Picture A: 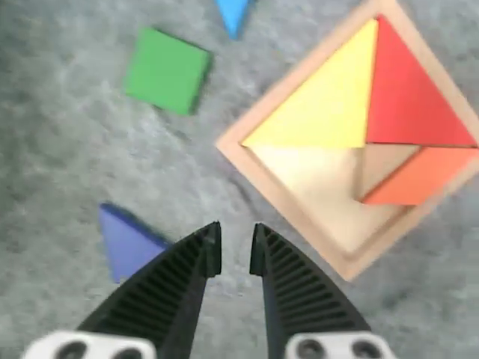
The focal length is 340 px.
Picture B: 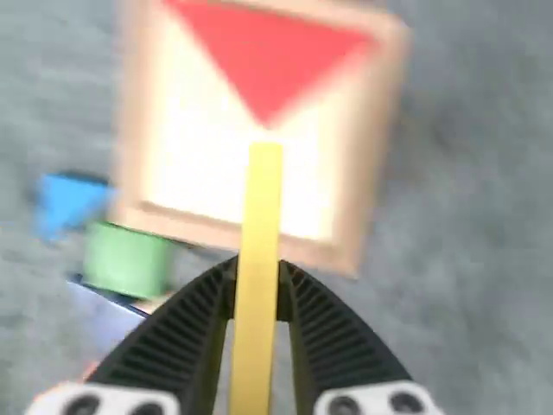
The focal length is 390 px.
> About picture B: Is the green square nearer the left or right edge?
Left
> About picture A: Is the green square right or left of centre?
Left
